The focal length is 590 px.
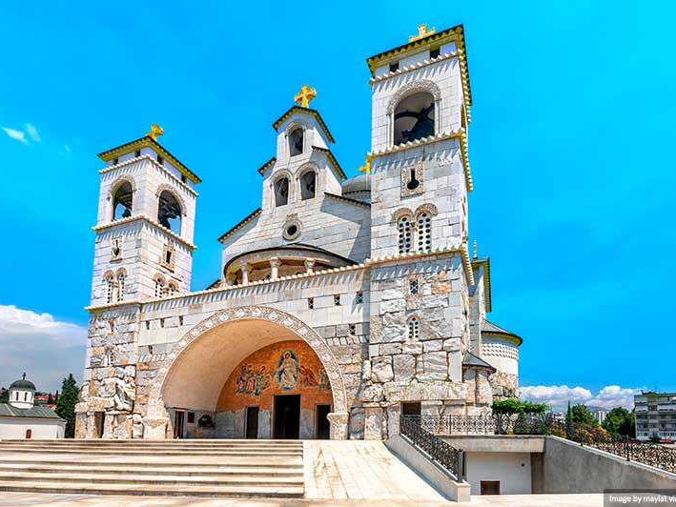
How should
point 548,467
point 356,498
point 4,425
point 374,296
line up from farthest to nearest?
point 4,425 > point 374,296 > point 548,467 > point 356,498

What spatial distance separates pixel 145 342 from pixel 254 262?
572cm

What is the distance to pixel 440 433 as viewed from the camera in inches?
676

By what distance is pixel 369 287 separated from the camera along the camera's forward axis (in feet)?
67.2

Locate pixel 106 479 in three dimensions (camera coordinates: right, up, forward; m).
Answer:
(-4.75, -4.64, 11.89)

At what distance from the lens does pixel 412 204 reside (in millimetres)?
20630

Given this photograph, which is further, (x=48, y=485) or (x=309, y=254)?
(x=309, y=254)

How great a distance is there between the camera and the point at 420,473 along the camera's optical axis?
42.7 ft

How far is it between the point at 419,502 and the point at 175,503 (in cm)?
406

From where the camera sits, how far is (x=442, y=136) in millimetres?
20656

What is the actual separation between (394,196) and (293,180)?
704 centimetres

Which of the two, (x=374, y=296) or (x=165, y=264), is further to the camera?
(x=165, y=264)

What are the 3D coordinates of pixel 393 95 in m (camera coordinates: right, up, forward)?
(2.11, 6.02, 22.40)

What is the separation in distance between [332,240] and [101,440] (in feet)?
38.2

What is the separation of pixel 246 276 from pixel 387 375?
7922 mm

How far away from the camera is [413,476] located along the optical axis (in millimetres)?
12644

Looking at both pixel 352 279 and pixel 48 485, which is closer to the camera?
pixel 48 485

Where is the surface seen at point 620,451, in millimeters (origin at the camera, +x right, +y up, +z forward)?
(6733, -4722, 14141)

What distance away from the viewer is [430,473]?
1232 centimetres

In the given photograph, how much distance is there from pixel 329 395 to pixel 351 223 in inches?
280

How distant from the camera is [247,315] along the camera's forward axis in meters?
22.3

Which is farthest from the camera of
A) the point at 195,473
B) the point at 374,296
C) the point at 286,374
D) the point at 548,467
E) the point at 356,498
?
the point at 286,374

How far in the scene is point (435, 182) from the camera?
20.5m
